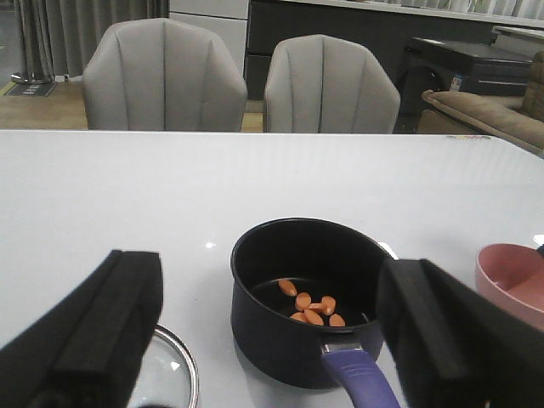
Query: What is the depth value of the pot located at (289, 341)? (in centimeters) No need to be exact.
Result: It's about 35 centimeters away.
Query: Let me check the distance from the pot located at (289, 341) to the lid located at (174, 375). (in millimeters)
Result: They're about 117 millimeters apart.
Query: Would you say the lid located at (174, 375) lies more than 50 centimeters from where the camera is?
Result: No
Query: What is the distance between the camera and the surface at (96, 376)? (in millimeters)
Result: The surface at (96, 376) sits about 72 millimeters away.
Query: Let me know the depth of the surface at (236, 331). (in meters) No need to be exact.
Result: I'd estimate 0.41 meters.
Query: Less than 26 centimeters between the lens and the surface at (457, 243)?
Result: No
